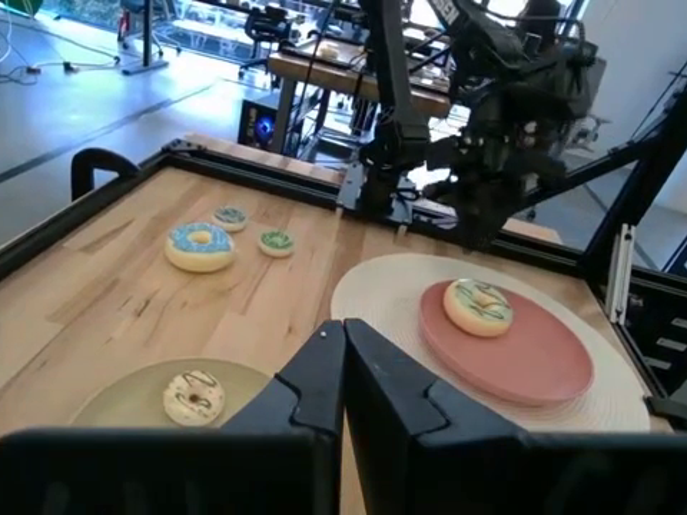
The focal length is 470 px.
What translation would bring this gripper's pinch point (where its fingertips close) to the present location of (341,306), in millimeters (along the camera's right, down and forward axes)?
(-5, 39, 446)

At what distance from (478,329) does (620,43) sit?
416.5 cm

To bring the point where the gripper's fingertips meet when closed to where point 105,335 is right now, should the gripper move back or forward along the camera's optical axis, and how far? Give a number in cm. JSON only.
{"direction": "forward", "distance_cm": 31.4}

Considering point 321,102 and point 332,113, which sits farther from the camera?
point 332,113

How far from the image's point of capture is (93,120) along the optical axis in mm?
3091

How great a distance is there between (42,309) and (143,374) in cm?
15.0

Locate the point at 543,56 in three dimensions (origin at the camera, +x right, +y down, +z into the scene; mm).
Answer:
(224, -228, 545)

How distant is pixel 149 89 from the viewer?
3.981 m

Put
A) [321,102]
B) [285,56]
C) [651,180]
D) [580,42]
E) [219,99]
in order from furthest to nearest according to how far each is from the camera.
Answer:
[219,99]
[321,102]
[285,56]
[651,180]
[580,42]

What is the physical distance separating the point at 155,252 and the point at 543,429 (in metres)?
0.471

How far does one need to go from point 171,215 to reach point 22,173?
2.201 meters

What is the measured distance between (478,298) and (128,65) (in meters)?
4.818

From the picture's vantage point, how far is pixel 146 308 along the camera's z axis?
1.545 ft

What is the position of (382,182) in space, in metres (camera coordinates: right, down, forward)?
(0.061, -0.121, 0.760)

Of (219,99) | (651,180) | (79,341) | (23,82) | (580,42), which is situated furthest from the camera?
(219,99)

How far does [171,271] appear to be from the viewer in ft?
1.753

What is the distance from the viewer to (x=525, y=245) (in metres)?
0.828

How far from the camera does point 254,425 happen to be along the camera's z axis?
0.059 m

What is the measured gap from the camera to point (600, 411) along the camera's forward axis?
514mm

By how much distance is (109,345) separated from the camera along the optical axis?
1.360ft

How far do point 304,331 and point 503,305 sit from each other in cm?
24.6

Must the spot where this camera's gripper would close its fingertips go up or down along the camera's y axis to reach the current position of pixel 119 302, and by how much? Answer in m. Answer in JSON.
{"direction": "down", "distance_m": 0.027}

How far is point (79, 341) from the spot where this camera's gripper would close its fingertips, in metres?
0.393

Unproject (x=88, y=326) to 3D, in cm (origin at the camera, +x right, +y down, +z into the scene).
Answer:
(-24.7, 6.7, 42.6)

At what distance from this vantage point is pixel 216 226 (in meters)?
0.645

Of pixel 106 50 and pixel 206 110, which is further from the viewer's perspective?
pixel 106 50
